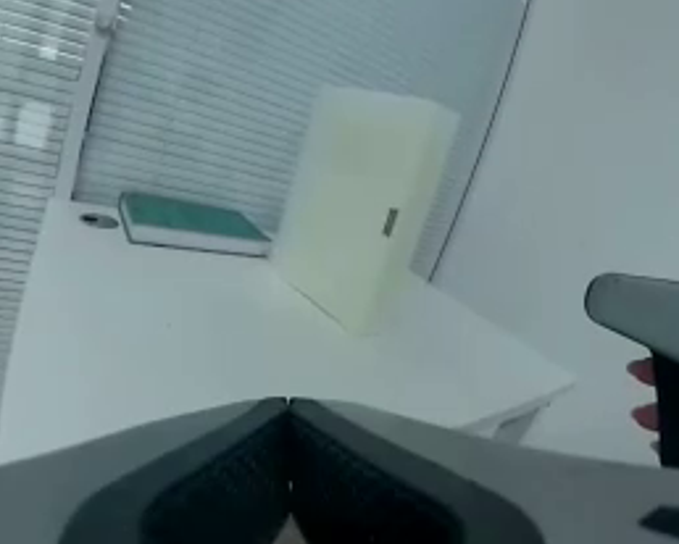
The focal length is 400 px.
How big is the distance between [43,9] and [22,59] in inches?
3.79

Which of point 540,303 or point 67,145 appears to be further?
point 540,303

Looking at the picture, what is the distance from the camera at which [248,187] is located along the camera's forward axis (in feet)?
2.745

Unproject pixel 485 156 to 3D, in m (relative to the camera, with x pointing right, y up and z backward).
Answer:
(0.466, 0.352, -1.187)

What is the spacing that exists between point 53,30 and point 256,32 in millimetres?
388

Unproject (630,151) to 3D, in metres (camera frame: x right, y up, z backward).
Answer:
(0.777, 0.289, -0.909)

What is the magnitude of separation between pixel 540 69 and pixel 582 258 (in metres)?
0.572

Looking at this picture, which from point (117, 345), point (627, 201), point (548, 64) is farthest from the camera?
point (548, 64)

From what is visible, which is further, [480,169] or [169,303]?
[480,169]

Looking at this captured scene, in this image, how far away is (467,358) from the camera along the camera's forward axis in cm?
60.4

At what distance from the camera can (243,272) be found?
2.062 feet

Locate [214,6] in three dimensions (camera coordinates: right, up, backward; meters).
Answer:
(-0.231, 0.501, -0.619)

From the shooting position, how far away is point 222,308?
492 millimetres

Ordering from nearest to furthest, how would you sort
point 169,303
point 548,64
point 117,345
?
point 117,345, point 169,303, point 548,64

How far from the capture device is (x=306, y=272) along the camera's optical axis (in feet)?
2.029

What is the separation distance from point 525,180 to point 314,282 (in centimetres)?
81.9

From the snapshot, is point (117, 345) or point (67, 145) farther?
point (67, 145)

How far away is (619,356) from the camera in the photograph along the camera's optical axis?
0.945m

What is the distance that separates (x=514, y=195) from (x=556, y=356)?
47.1 cm

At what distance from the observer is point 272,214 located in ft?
2.943

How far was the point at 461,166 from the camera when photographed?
3.838 feet

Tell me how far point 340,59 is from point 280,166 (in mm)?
284

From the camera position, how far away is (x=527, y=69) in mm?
1077
